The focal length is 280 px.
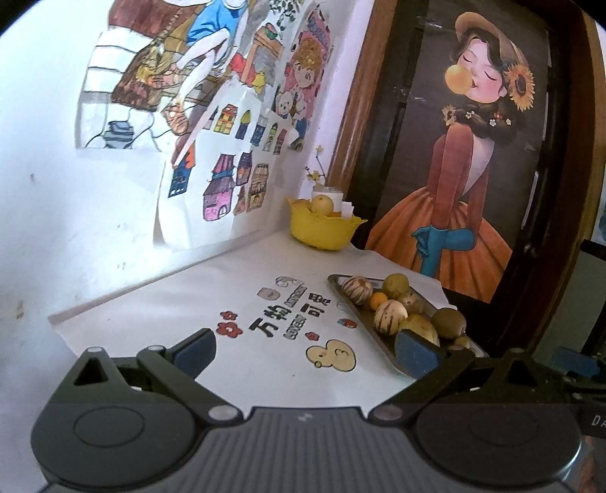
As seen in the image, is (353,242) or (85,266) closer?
(85,266)

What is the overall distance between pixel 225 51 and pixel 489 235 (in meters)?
1.057

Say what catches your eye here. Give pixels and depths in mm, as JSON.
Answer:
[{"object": "yellow cartoon duck", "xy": [333, 355], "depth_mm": 323}, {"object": "table", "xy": [211, 288], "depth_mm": 389}]

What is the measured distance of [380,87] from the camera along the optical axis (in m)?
0.892

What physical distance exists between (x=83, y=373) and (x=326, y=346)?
0.298 metres

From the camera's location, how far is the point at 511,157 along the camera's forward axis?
0.819 metres

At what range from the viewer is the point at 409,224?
100.7 cm

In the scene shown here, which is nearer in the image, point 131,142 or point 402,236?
point 131,142

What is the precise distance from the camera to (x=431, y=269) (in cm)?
102.4

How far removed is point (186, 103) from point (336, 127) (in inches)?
23.30

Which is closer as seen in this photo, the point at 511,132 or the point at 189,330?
the point at 189,330

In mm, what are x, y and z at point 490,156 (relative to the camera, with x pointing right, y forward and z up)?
(708, 844, 407)

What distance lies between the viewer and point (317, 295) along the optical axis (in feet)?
1.546

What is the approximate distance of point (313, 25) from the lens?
48.2cm

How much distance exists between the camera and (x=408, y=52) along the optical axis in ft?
2.671

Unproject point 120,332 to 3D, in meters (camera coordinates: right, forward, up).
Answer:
(-0.189, 0.237, -0.071)

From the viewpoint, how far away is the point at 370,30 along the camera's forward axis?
0.657 meters

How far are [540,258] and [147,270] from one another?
126.5 cm
